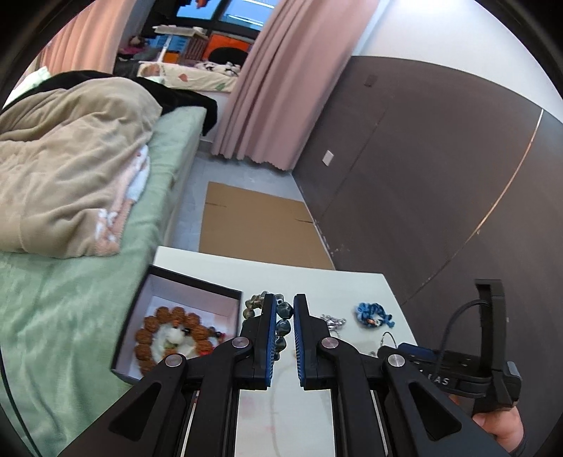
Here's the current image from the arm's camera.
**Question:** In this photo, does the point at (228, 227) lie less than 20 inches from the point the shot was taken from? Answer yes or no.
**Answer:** No

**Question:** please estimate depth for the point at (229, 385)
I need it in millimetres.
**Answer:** 54 millimetres

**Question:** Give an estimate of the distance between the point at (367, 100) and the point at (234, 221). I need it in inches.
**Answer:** 42.0 inches

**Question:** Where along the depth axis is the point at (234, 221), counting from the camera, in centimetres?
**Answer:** 110.4 centimetres

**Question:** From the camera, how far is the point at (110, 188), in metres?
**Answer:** 0.280 metres

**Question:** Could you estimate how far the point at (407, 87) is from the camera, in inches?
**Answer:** 29.0 inches

